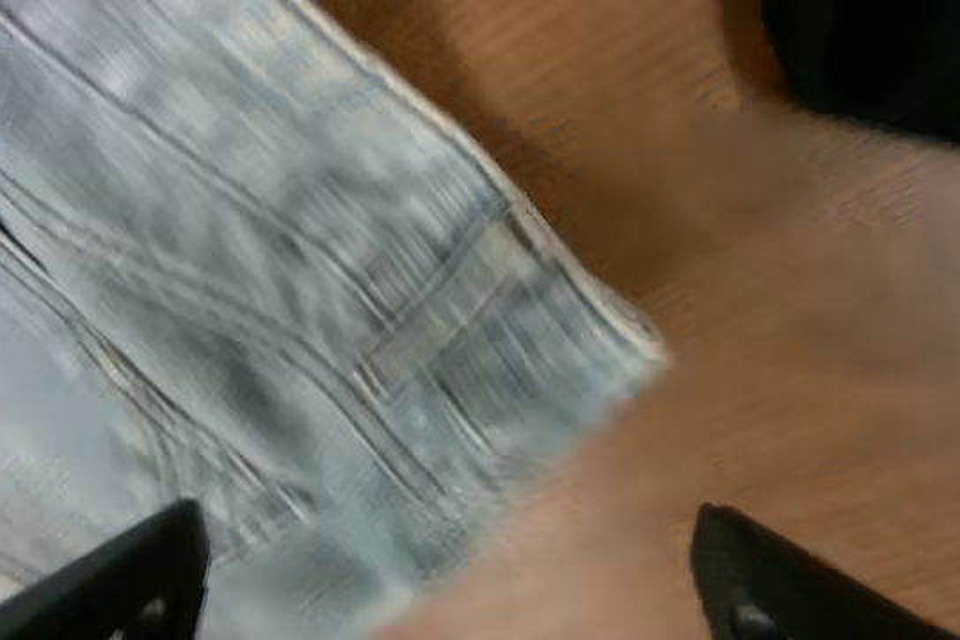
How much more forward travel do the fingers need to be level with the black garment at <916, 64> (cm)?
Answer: 2.8 centimetres.
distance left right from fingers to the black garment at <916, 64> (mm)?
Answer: Around 72 millimetres to the right.
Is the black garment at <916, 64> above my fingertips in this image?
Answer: Yes.
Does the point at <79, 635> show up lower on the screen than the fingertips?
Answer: Yes.
